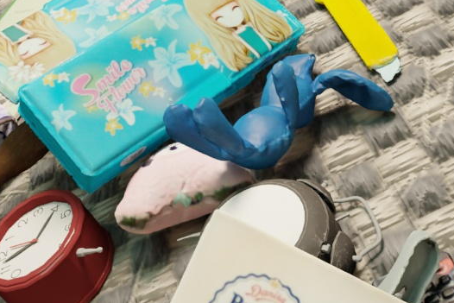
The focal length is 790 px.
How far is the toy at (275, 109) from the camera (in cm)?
54.8
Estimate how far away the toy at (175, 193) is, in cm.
57.8
